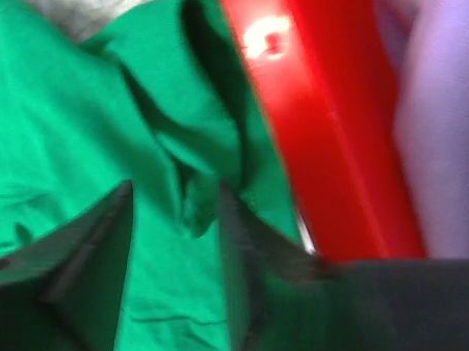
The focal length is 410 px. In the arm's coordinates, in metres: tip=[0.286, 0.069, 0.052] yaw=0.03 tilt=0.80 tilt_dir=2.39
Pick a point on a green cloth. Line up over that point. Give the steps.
Green cloth: at (147, 103)
Where the gripper would land: (215, 166)
Offset right in the picture ≈ -0.030 m
Offset up in the picture ≈ 0.024 m
Picture right, in the arm's axes = (cos(yaw), sin(yaw)) = (cos(0.03), sin(0.03)) = (1.000, 0.030)
Picture up, in the arm's axes = (-sin(yaw), cos(yaw)) = (-0.030, 1.000)
Move = offset right × picture right + offset up × picture up = -0.030 × (1.000, 0.030) + 0.024 × (-0.030, 1.000) = (-0.031, 0.023) m
New position = tip + move = (0.286, 0.069) + (-0.031, 0.023) = (0.255, 0.092) m
Distance to move = √((-0.031)² + 0.023²) = 0.039 m
Lined up to begin with (within 0.02 m)? 0.039 ≥ 0.02, so no
